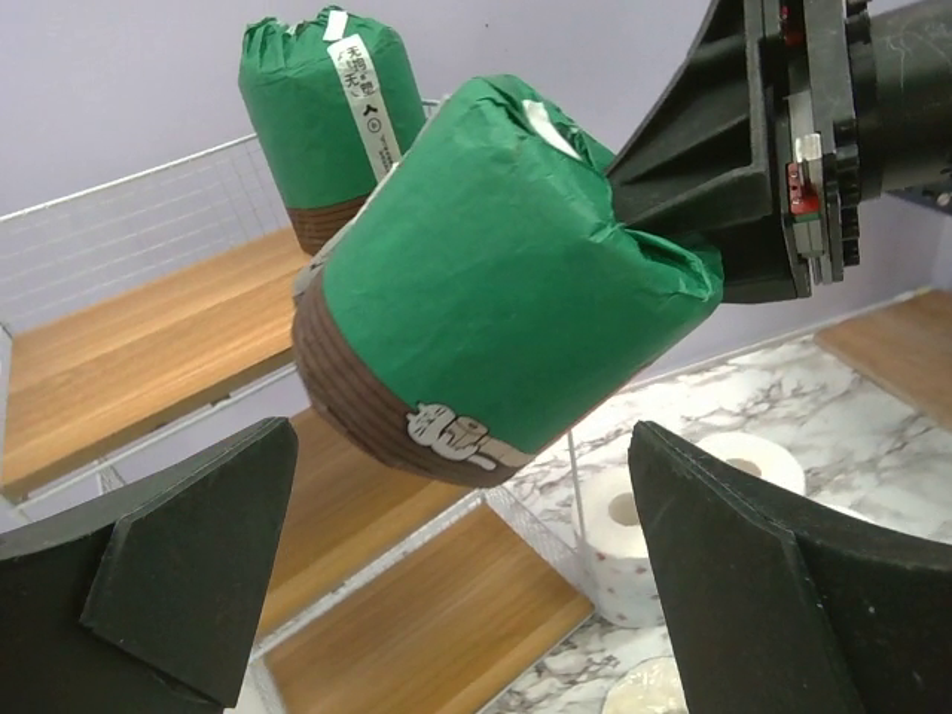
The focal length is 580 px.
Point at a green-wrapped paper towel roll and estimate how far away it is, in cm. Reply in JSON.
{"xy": [487, 301], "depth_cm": 17.4}
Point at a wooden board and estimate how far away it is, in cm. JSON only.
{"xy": [427, 640], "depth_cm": 58.3}
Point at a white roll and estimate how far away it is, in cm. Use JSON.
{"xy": [759, 457], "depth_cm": 55.6}
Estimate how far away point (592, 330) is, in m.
0.175
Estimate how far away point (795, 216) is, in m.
0.182
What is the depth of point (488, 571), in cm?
63.2
